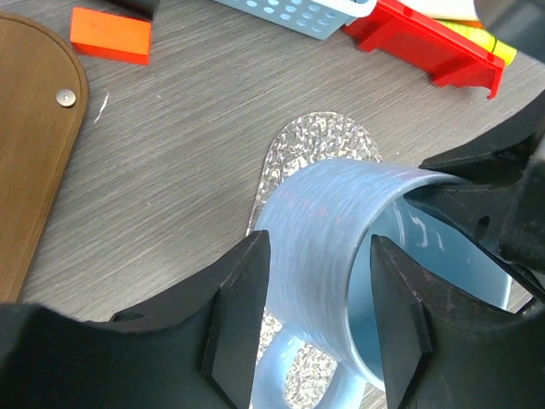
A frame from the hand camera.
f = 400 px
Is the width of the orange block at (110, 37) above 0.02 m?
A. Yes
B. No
A.
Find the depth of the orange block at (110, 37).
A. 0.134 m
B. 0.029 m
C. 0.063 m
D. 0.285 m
D.
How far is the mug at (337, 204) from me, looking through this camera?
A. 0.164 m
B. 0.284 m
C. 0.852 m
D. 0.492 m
A.
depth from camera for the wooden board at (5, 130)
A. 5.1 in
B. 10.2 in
B.
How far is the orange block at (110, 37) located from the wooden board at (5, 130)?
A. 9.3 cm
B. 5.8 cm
A.
